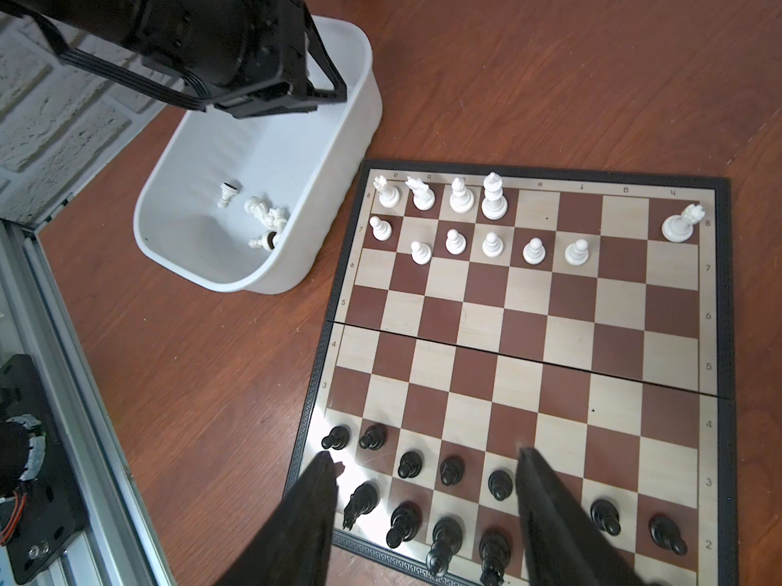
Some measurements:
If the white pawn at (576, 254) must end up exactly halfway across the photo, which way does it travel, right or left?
Left.

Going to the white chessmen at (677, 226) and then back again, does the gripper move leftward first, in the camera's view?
No.

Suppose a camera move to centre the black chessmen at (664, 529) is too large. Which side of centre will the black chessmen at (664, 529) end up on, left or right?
Left.

